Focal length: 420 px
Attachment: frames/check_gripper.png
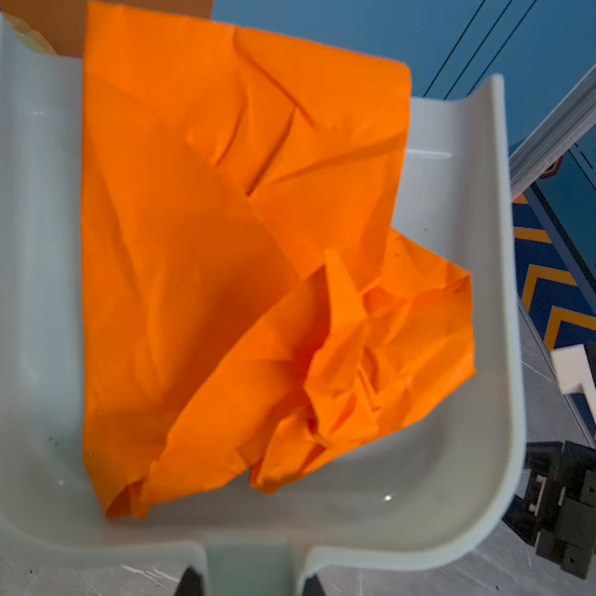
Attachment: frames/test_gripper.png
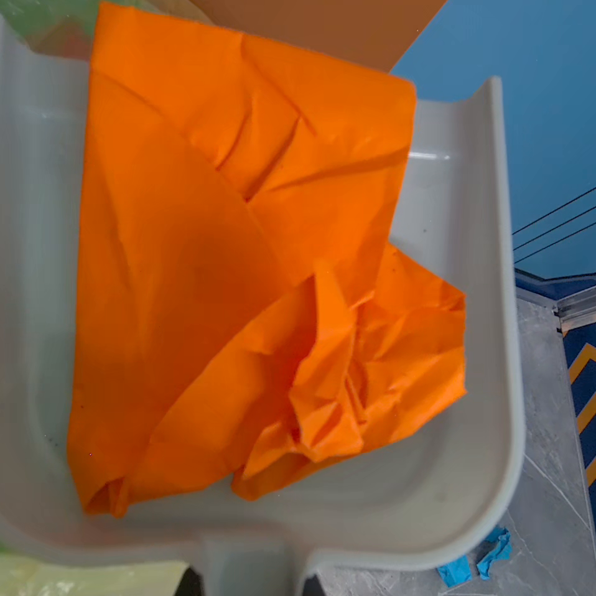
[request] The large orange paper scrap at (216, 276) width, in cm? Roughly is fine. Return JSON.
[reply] {"value_cm": 9}
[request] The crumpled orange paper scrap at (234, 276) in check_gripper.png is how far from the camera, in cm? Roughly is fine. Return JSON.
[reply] {"value_cm": 10}
